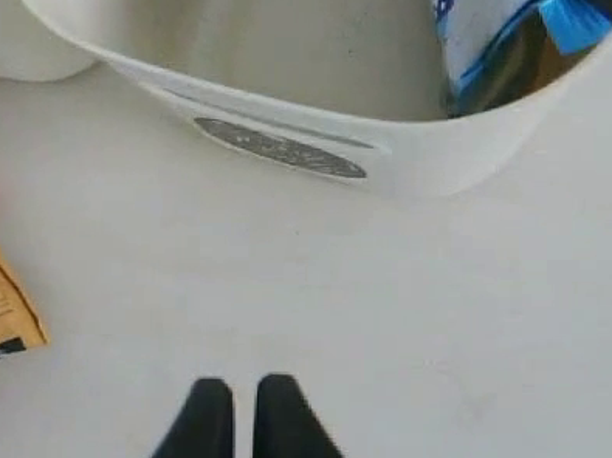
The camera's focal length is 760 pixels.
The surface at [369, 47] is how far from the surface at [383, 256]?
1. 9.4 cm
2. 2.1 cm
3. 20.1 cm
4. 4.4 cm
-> 1
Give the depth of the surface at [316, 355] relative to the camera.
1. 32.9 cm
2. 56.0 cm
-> 1
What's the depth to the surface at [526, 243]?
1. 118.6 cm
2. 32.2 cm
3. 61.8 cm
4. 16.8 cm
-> 2
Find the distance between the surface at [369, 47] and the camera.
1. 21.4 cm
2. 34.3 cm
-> 2
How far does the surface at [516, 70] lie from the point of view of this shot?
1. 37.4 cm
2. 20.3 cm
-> 2
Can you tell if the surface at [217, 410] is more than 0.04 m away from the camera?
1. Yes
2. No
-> 1
